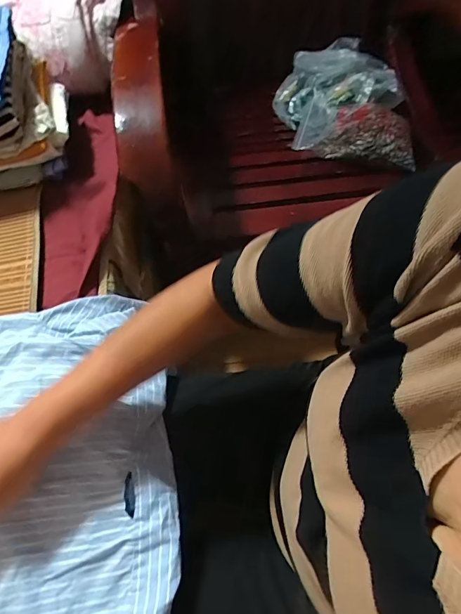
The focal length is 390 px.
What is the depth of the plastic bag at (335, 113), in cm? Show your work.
Edge pixels: (271, 103), (402, 102)
True size: about 27.9 cm
Size in the image = sqrt((402 - 271)^2 + (103 - 102)^2) = 131 px
Depth = focal length * true size / size in the image = 390 * 27.9 / 131 = 83.1 cm
